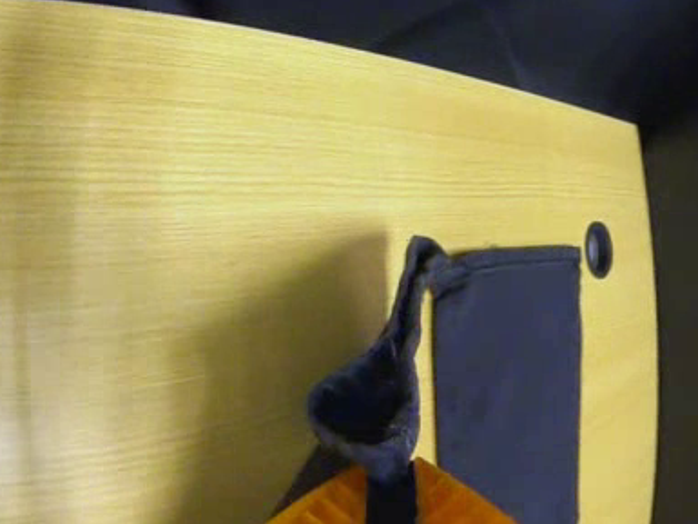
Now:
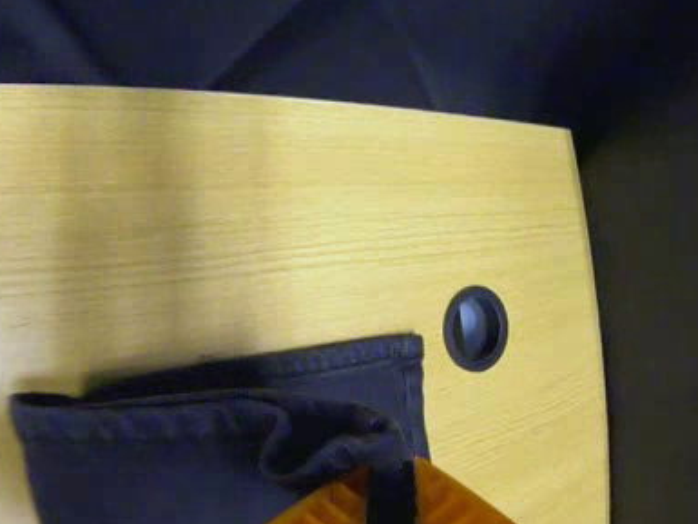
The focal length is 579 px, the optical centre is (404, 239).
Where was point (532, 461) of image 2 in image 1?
[622, 351]
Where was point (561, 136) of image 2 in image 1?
[629, 128]
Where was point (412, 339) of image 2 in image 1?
[571, 253]
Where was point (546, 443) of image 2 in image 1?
[628, 340]
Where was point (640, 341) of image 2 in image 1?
[683, 273]
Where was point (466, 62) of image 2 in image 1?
[554, 68]
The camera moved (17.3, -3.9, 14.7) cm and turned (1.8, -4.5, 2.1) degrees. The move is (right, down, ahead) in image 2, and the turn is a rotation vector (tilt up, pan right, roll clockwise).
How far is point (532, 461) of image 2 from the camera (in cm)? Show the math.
Same point in image 1: (622, 351)
Lens distortion: too large to triangulate
Depth by eye: about 38.1 cm
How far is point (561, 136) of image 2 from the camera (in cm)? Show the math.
Same point in image 1: (629, 128)
Lens distortion: too large to triangulate
Depth by eye: about 44.3 cm
